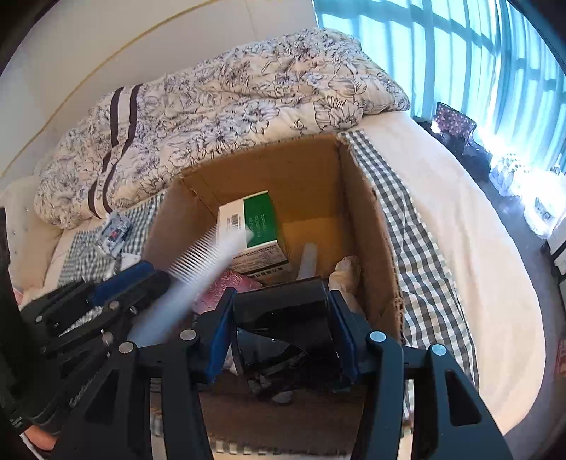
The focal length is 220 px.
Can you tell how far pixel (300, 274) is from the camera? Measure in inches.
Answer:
roughly 10.3 in
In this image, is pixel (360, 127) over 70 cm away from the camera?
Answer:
no
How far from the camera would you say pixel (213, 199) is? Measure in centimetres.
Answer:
roughly 30.0 cm
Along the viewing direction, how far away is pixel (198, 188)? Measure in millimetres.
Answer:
roughly 282 mm
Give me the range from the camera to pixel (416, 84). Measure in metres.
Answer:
roughly 1.036 m
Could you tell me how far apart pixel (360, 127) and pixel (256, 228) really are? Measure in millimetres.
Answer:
roughly 394 mm
